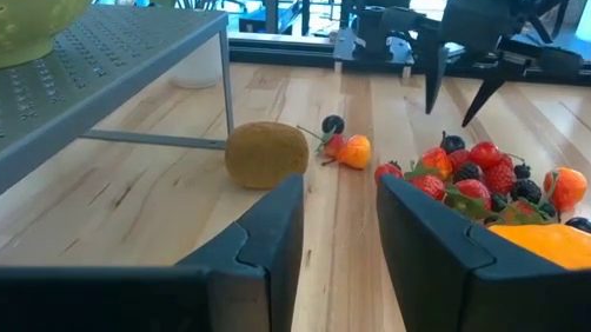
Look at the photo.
Is the knobbly blackberry at pixel <525, 190> less than 20 cm away from the gripper tips or not? True or false? -> false
How far from the camera would you say the strawberry at pixel <499, 174> is in cm? -> 33.2
Would you say the strawberry at pixel <499, 174> is left or right of the gripper? -> right
